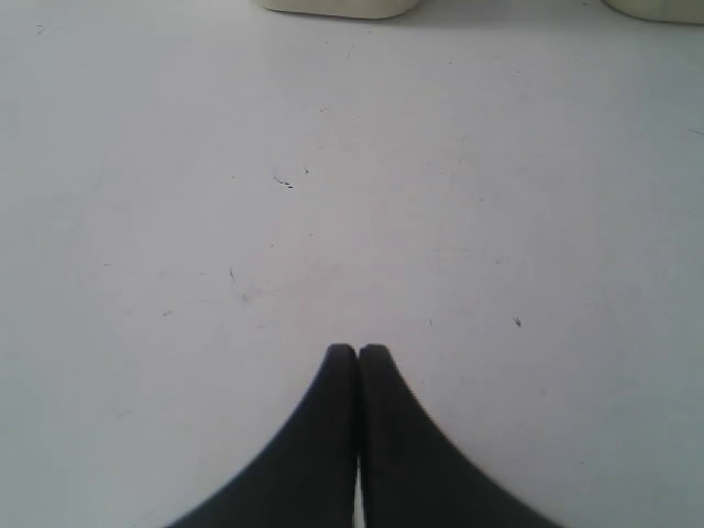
The photo places the spot at (476, 341) at a depth of 24.6 cm.
Seen from the camera, the spot at (85, 251) lies at a depth of 27.8 cm.
Taking depth into account, the spot at (85, 251) and the spot at (377, 404) are 23.5 cm apart.
The distance from the camera to the spot at (221, 513) is 6.1 cm.
The spot at (377, 404) and the spot at (464, 213) differ in depth, and the closer of them is the spot at (377, 404).
